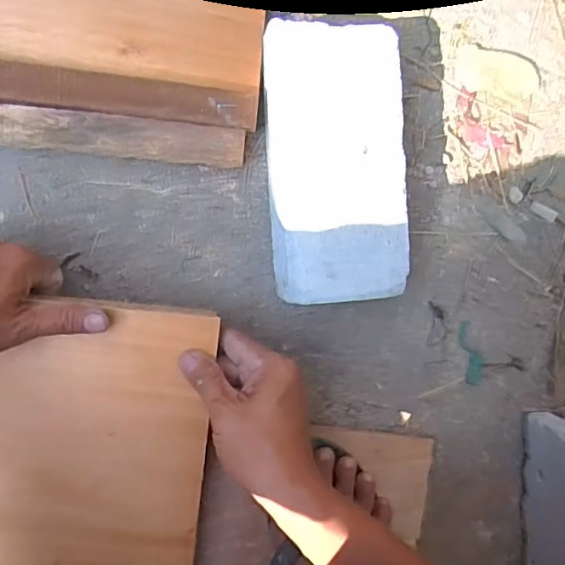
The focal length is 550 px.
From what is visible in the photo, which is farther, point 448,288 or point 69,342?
point 448,288

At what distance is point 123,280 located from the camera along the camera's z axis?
464 millimetres

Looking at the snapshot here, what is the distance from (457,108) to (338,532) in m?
0.37

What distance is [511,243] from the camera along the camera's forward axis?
514mm

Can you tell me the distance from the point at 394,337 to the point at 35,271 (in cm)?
30.6

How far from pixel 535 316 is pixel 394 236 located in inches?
7.66

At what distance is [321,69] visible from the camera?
442 mm

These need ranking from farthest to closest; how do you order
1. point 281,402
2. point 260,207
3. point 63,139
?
point 260,207
point 63,139
point 281,402

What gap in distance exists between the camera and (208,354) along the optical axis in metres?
0.41

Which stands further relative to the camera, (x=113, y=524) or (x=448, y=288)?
(x=448, y=288)

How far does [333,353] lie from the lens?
0.51m

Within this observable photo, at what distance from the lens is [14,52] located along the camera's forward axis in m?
0.42

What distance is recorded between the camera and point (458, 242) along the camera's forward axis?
506 mm

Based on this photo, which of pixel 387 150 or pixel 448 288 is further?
pixel 448 288

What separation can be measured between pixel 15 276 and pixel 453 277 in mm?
363

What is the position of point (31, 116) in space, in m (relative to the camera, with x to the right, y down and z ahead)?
(-0.189, -0.126, 0.417)

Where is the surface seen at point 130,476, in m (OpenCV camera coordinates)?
(-0.118, 0.151, 0.430)

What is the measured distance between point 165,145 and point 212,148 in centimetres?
3.7

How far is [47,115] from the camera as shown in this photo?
420 mm

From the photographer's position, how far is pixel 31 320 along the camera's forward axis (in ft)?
1.21

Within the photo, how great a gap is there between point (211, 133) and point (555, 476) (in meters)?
0.41

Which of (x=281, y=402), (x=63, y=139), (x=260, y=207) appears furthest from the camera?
(x=260, y=207)

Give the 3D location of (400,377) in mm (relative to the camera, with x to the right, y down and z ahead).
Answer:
(109, 87, 509)
